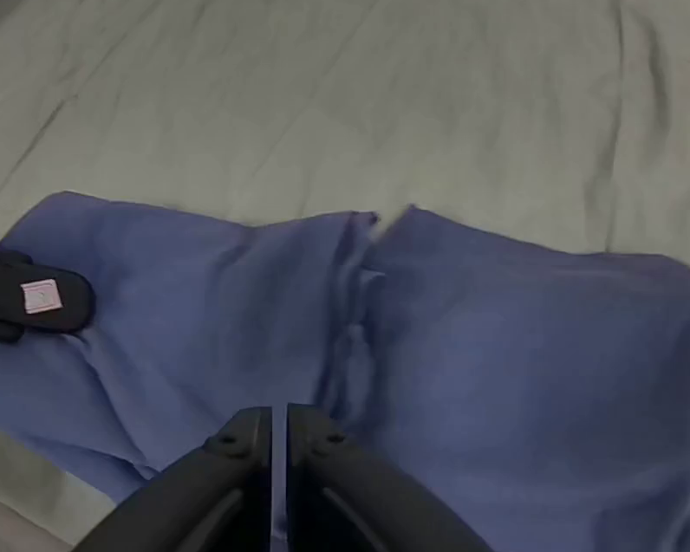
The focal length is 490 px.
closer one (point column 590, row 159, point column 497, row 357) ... Point column 497, row 357
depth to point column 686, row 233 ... 253 mm
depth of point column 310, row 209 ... 303 mm
